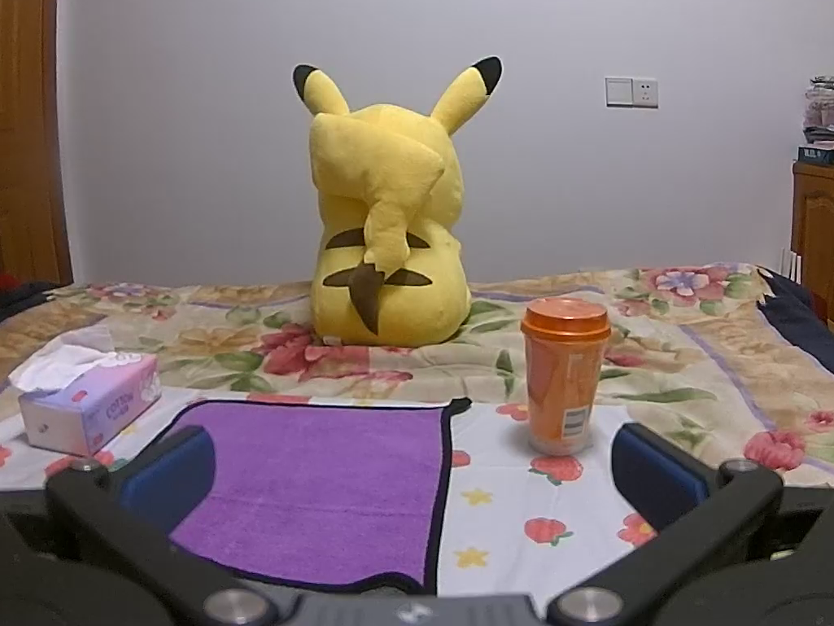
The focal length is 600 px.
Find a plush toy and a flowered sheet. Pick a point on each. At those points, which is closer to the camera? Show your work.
Plush toy: pixel (388, 277), depth ≈ 81.5 cm
Flowered sheet: pixel (696, 365), depth ≈ 73.4 cm
Comparison: 73.4 < 81.5
Closer: flowered sheet
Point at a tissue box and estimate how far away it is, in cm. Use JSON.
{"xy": [80, 417], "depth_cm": 49.3}
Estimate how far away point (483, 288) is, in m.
1.090
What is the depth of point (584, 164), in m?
1.752
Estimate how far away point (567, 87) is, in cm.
170.1
